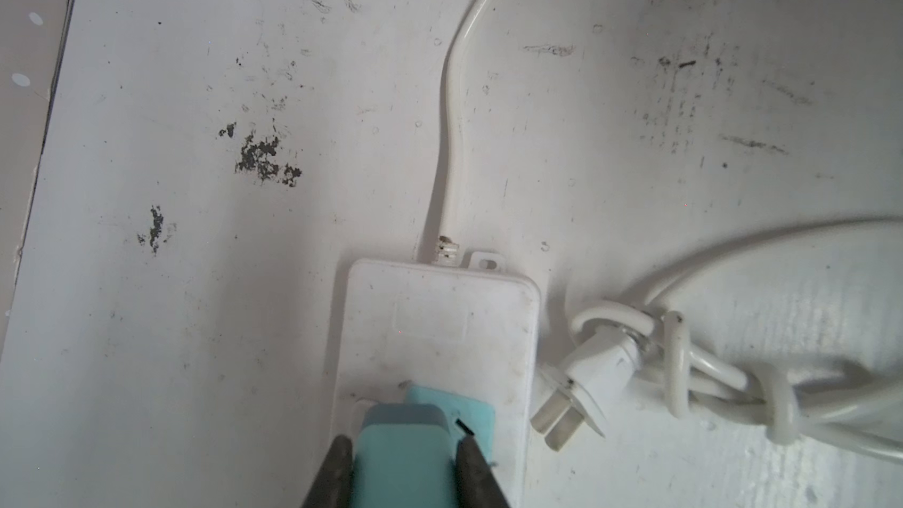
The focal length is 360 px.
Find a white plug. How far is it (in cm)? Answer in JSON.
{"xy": [592, 376], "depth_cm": 12.4}
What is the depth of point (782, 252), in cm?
12.8
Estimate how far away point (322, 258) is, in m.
0.193
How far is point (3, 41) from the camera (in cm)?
28.8
